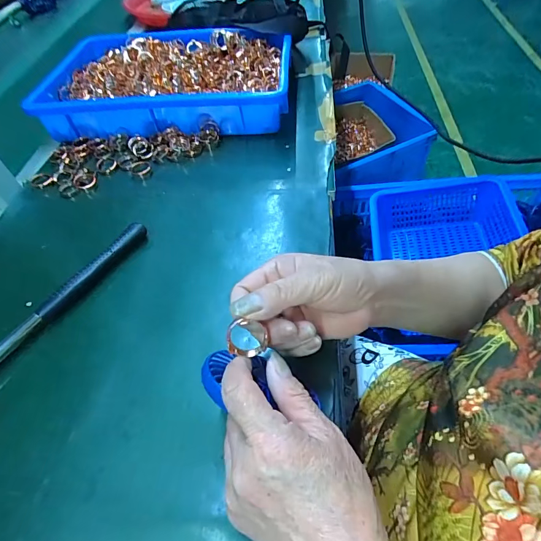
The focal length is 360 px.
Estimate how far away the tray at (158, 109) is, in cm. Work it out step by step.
Opposite edges: (22, 101), (288, 93)
Physical size ~ 41.2 cm
Apparent size = sqrt((288 - 22)**2 + (101 - 93)**2) = 266 px
Distance from the camera = focal length * physical size / apparent size = 360 * 41.2 / 266 = 55.8 cm
